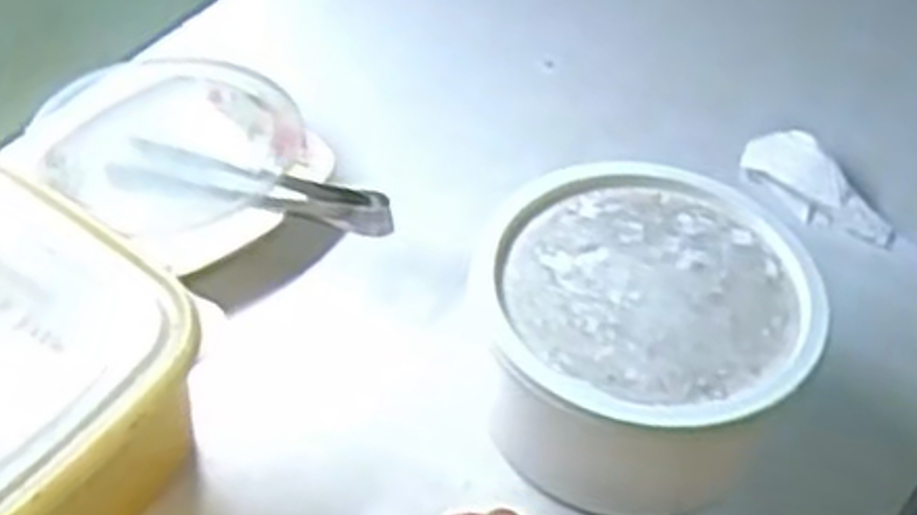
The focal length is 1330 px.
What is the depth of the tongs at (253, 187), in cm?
78.1
